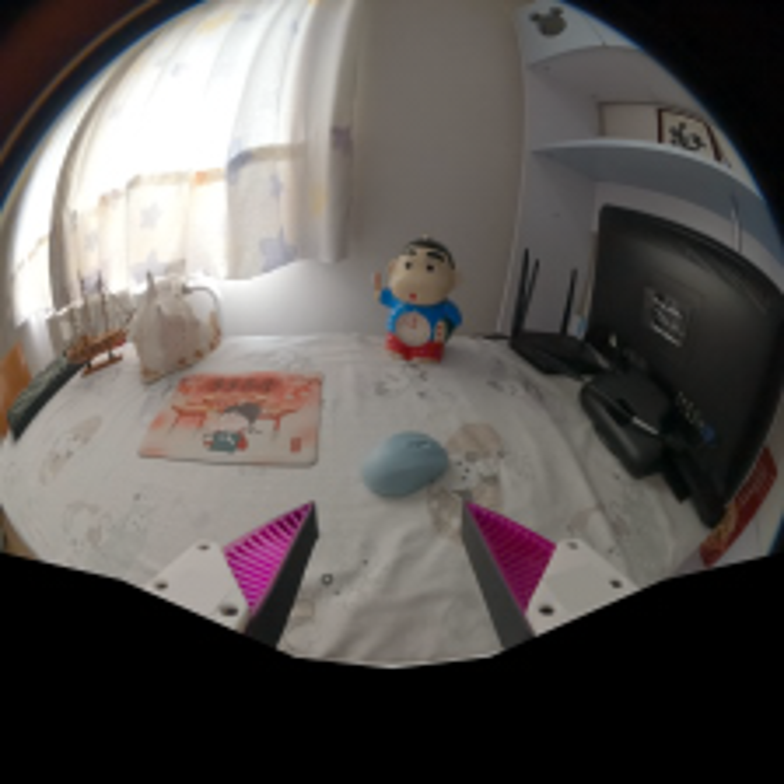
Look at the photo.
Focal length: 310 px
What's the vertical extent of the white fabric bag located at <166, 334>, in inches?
5.5

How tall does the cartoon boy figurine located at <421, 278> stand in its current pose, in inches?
7.8

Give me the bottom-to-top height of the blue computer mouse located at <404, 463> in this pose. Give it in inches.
1.4

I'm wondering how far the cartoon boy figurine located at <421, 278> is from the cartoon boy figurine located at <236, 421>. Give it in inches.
13.7

